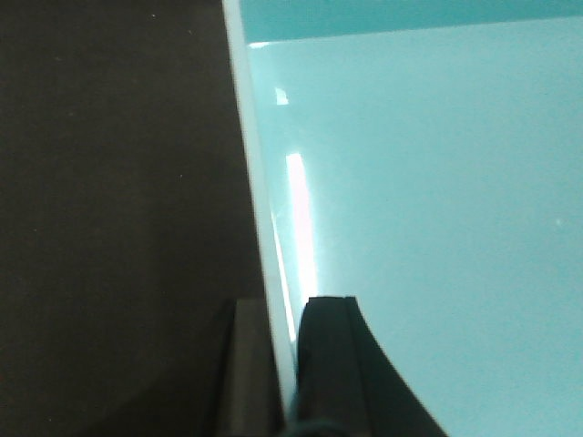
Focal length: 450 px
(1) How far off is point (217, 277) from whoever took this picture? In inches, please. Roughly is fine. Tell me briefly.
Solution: The depth of point (217, 277) is 19 inches.
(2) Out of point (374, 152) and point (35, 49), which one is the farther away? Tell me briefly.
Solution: Of the pair point (374, 152) and point (35, 49), the one farther out is point (35, 49).
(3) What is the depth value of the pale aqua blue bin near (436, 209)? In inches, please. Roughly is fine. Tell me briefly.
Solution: The pale aqua blue bin near (436, 209) sits 8 inches from the camera.
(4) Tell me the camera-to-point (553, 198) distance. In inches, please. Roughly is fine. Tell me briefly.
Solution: The camera sees point (553, 198) at a depth of 9 inches.
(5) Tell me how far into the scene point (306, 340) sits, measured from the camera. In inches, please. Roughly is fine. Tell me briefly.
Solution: From the viewpoint of this photo, point (306, 340) is 3 inches away.
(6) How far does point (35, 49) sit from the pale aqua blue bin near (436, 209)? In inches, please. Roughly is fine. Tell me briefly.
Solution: Going straight from the pale aqua blue bin near (436, 209) to point (35, 49) covers 23 inches.
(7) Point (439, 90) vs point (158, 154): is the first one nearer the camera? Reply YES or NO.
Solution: YES
